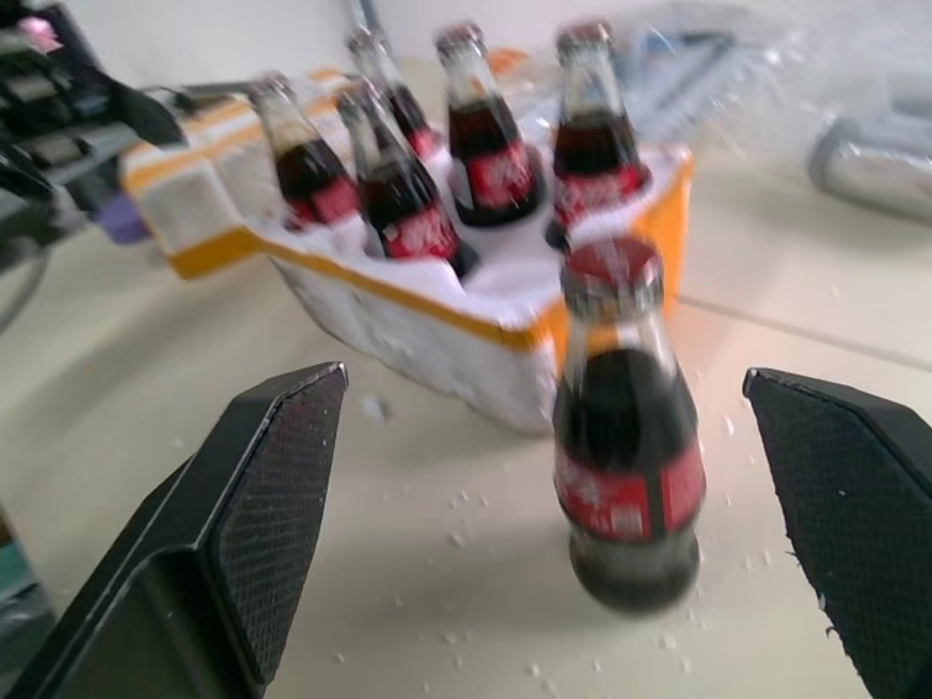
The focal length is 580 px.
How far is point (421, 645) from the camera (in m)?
0.263
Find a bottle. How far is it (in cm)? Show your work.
Location: (629, 479)
Opposite edges: (556, 433), (696, 415)
Size in pixels = √((696 - 556)² + (433 - 415)²) = 141 px
Real size ≈ 4.7 cm
Distance = focal length × real size / size in pixels = 580 × 4.7 / 141 = 19.3 cm
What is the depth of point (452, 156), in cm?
37.1
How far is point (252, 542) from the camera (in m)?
0.064
